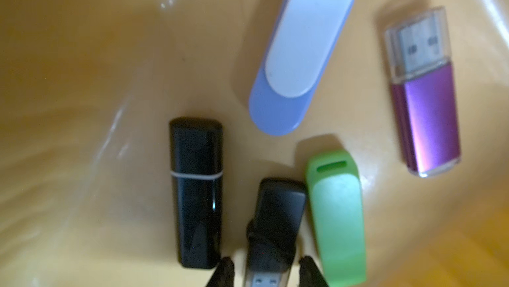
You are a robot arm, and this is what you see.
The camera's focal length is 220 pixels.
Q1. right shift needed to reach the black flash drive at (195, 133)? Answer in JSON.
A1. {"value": false}

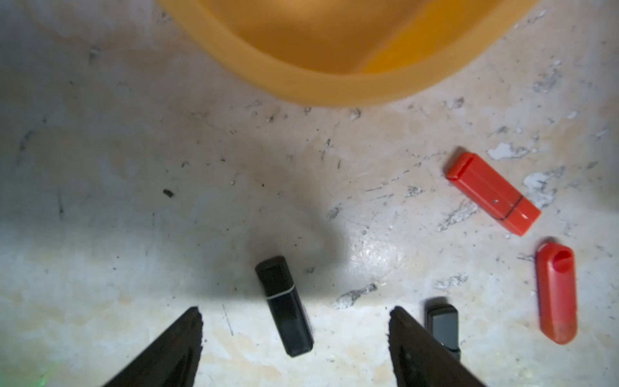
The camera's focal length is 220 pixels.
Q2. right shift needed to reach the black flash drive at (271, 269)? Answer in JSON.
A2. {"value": false}

